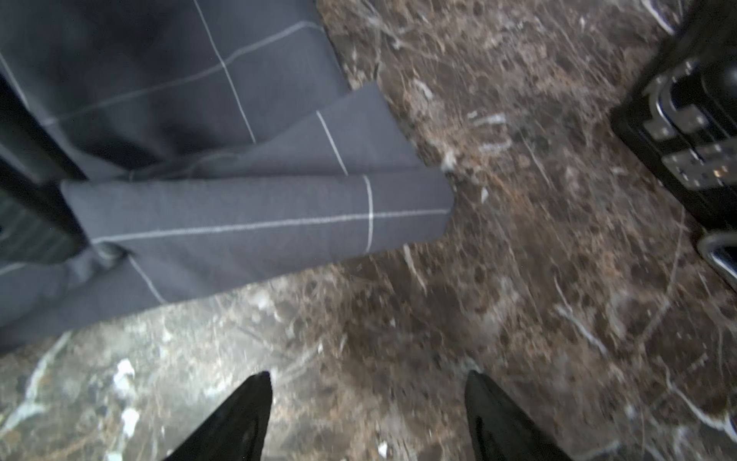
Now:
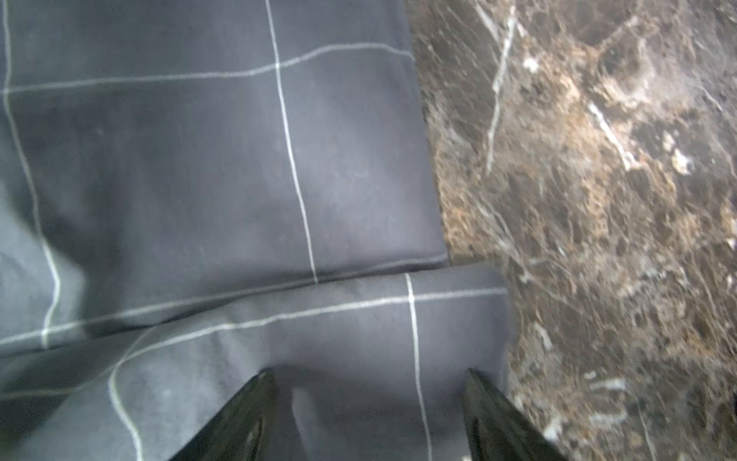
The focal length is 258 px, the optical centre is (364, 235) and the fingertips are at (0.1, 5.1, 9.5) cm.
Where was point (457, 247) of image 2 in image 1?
[334, 29]
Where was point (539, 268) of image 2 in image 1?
[408, 36]
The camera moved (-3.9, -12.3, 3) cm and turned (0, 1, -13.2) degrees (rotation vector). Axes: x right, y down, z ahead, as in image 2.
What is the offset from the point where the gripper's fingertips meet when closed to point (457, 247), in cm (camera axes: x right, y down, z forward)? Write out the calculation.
Match in image 1: (334, 29)
Lens distortion: small
Corrected for the turn = (334, 29) rotated by (0, -1, 13.2) degrees = (377, 27)
Parallax in y = 27 - 247 = -220 px
Pixels from centre = 27 - 235 = -208 px
Depth = (focal length * move down - pixels from centre * move ahead) / parallax = (258 * (-12.3) - (-208) * 3) / (-220) = (-3173.4 - (-624)) / (-220) = -2549.4 / (-220) = 11.6 cm
Right of the camera = (x - centre x) * depth / focal length = (457 - 364) * 11.6 / 258 = 4.2 cm
Down from the camera = (y - centre y) * depth / focal length = (247 - 235) * 11.6 / 258 = 0.5 cm
From the fingertips = (right, down, depth) - fingertips = (4.2, 0.5, 11.6) - (0.1, 5.1, 9.5) = (4.1, -4.6, 2.1) cm
Between the fingers? no
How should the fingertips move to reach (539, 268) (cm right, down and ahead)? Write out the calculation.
Match in image 1: (408, 36)
Lens distortion: small, but non-square pixels can throw off triangulation
Depth ~ 13.2 cm
Right of the camera = (x - centre x) * depth / focal length = (539 - 364) * 13.2 / 258 = 9.0 cm
Down from the camera = (y - centre y) * depth / focal length = (268 - 235) * 13.2 / 258 = 1.7 cm
From the fingertips = (right, down, depth) - fingertips = (9.0, 1.7, 13.2) - (0.1, 5.1, 9.5) = (8.9, -3.4, 3.7) cm
Between the fingers? no
